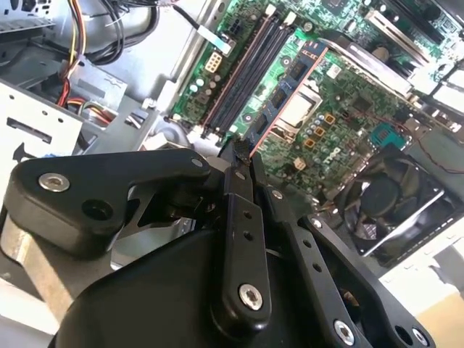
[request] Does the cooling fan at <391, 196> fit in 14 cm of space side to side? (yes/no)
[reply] Yes.
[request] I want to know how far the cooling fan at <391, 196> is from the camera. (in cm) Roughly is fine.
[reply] About 28 cm.
